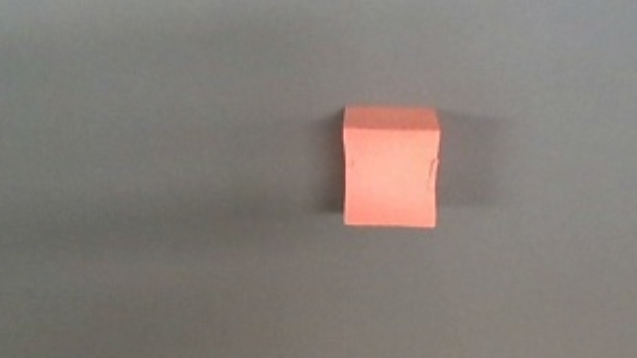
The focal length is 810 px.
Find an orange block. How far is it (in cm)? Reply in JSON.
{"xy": [392, 144], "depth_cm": 49.7}
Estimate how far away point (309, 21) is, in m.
0.523
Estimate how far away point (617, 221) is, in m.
0.579
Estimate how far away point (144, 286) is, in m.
0.602
